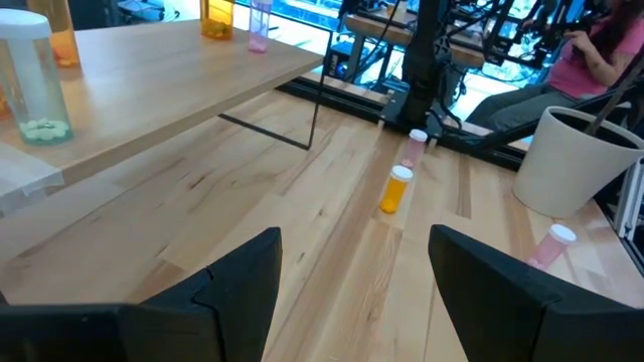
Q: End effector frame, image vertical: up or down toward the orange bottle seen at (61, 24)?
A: up
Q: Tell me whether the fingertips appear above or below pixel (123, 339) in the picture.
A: above
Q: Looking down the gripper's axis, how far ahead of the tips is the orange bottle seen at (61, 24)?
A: 16.7 cm
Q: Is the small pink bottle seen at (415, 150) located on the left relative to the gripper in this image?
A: no
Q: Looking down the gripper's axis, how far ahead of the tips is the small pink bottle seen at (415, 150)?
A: 42.0 cm
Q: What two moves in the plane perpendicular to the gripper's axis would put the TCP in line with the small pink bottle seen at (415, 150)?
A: right 13.4 cm / down 7.4 cm
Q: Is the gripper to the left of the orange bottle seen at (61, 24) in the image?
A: no
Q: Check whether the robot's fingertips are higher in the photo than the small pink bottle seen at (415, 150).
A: no
